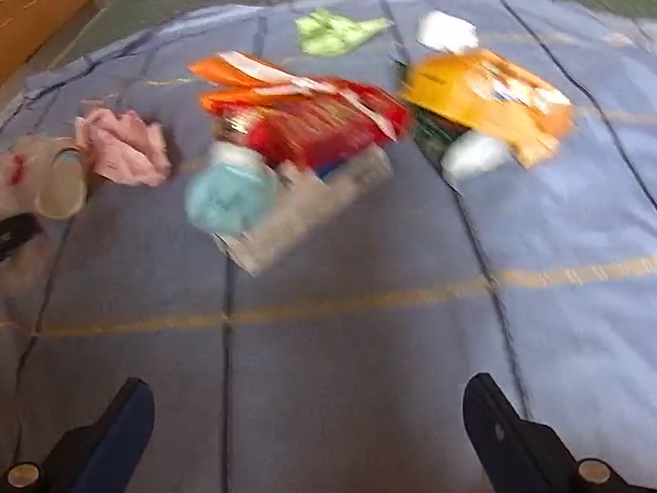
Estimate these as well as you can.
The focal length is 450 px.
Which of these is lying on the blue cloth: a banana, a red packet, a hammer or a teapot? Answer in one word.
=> Packet
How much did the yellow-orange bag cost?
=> Can't tell from the photo
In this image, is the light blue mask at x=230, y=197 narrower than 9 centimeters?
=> Yes.
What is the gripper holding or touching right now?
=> Nothing, it looks empty
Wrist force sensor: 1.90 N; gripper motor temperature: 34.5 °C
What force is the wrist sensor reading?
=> The wrist force sensor reads 1.90 N.
